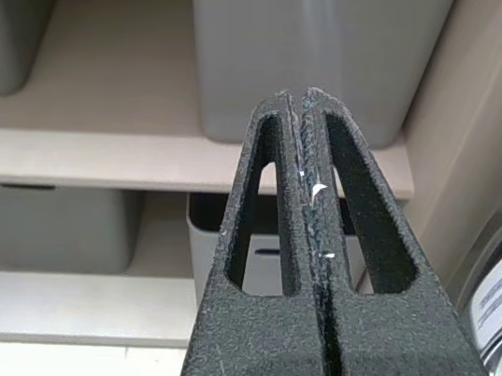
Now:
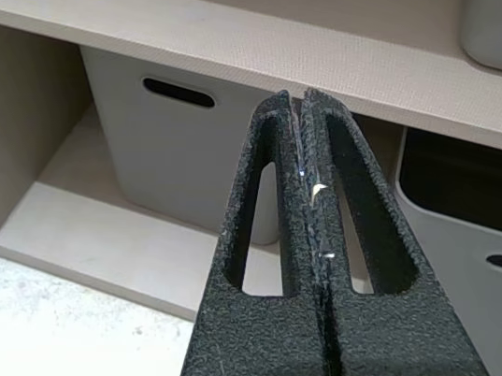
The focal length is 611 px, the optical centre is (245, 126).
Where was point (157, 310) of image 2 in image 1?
[46, 342]
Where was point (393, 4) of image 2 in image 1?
[158, 105]
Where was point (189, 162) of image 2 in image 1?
[45, 227]
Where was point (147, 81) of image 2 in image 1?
[1, 184]
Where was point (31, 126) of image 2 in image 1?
out of view
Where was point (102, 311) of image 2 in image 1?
[1, 357]
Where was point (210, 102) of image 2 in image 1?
[52, 183]
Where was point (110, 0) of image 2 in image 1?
out of view
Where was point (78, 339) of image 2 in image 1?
out of view
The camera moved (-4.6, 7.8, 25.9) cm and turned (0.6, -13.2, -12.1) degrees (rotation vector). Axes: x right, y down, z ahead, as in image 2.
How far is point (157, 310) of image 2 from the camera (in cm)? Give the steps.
Same point in image 1: (46, 342)
Lens distortion: small
Corrected for the turn = (46, 342) rotated by (-0.6, 13.2, 12.1) degrees = (153, 308)
Shift in x = 153 − 157 = -4 px, too small to triangulate
Estimated depth ≈ 78.1 cm
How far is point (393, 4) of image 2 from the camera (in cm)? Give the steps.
Same point in image 1: (158, 105)
Lens distortion: small
Corrected for the turn = (158, 105) rotated by (-0.6, 13.2, 12.1) degrees = (304, 109)
Shift in y = 109 − 4 = 105 px
Pixels from centre = 109 − 126 = -17 px
Depth = (focal length × move down − pixels from centre × move ahead) / shift = (611 × 7.8 − (-17) × 25.9) / 105 = (4765.8 − (-440.3)) / 105 = 5206.1 / 105 = 49.6 cm
